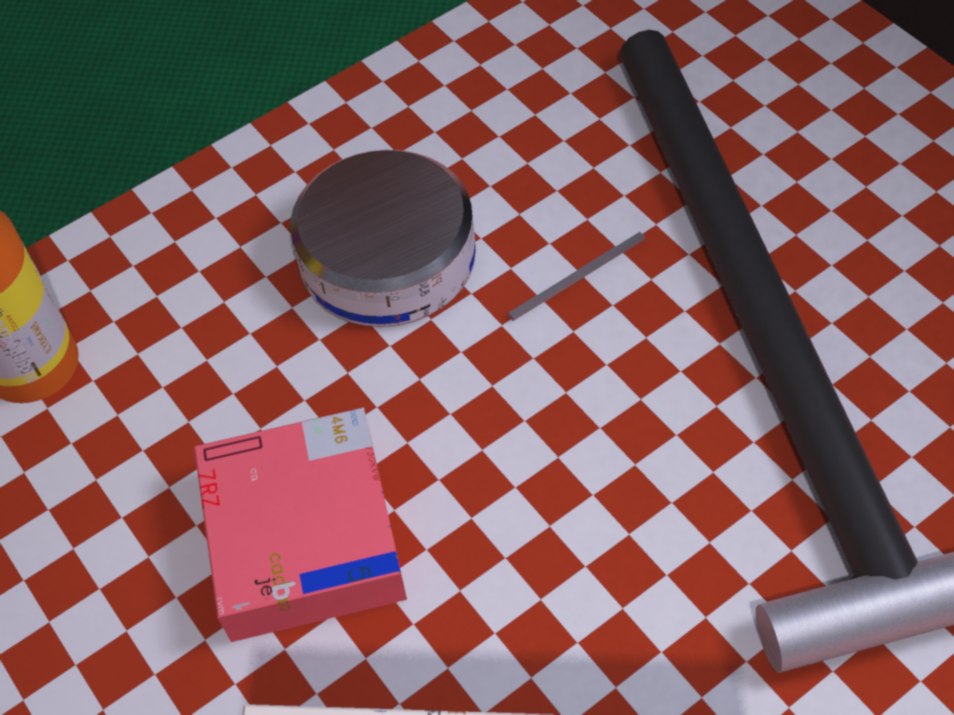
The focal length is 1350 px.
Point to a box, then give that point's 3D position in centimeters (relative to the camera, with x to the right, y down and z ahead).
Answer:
(296, 525), at (-7.3, 6.8, 54.7)

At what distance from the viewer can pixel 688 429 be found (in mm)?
593

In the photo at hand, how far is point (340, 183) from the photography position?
0.636m

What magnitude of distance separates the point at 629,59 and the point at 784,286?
15.9 cm

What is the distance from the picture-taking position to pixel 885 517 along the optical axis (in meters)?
0.538

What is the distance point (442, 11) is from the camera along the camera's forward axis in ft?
6.708

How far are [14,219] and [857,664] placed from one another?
1577 millimetres

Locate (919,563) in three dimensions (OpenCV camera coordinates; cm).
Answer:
(17.3, 8.1, 53.0)

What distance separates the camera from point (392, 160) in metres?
0.642

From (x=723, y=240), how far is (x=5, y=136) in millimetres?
1571

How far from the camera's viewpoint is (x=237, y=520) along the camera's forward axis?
549 millimetres

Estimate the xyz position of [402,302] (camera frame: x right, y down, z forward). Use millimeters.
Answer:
(-34, -25, 613)

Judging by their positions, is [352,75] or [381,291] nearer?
[381,291]

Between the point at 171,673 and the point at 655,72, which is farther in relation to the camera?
the point at 655,72

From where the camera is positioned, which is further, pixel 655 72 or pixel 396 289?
pixel 655 72

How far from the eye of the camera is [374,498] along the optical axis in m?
0.552

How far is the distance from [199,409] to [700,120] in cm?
27.7

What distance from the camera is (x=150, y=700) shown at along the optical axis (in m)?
0.538
